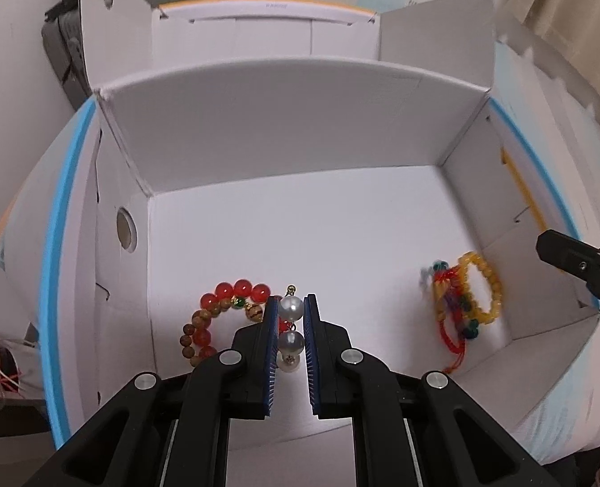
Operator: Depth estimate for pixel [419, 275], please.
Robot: 228 millimetres
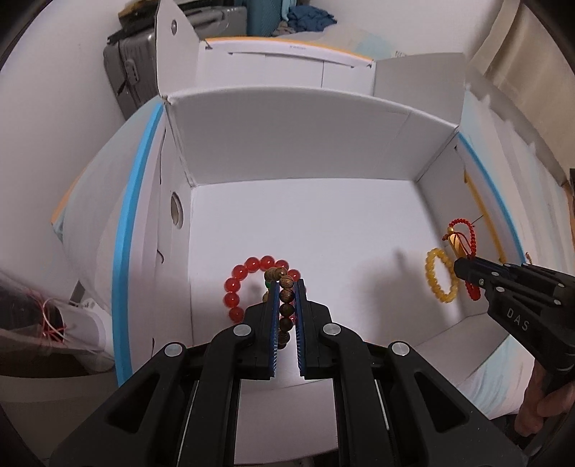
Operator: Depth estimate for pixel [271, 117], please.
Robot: 176 millimetres
